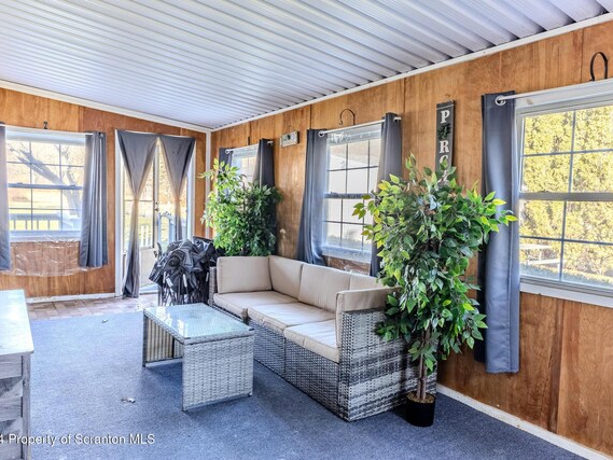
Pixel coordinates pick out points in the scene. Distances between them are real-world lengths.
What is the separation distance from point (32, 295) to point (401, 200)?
5.20 m

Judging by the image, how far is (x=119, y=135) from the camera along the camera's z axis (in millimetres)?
6000

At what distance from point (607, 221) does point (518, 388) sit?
1159 mm

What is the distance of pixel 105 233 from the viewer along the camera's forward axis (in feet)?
19.6

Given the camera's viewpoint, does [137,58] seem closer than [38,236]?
Yes

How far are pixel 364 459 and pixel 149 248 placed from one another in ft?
15.9

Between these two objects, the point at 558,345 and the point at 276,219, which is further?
the point at 276,219

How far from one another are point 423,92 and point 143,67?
8.42 ft

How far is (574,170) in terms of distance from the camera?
2.60 m

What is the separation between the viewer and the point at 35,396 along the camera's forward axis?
3.01 metres

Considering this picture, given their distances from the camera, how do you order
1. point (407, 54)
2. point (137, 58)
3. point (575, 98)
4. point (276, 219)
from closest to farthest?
1. point (575, 98)
2. point (407, 54)
3. point (137, 58)
4. point (276, 219)

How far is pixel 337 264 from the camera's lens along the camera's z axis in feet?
14.2

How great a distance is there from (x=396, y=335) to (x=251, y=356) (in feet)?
3.37

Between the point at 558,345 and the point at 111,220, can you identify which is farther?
the point at 111,220

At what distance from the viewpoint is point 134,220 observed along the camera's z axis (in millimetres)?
6113

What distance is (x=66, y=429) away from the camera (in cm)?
260

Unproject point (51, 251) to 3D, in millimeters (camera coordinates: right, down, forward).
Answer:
(-3316, 280, 5724)

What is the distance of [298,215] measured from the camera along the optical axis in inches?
191

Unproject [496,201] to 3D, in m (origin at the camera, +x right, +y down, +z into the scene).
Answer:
(1.09, -0.16, 2.51)

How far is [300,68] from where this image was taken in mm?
3698

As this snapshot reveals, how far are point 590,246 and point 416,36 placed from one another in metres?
1.68

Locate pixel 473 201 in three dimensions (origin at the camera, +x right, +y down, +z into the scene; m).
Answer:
(0.98, -0.16, 2.56)

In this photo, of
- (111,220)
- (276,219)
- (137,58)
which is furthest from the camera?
(111,220)
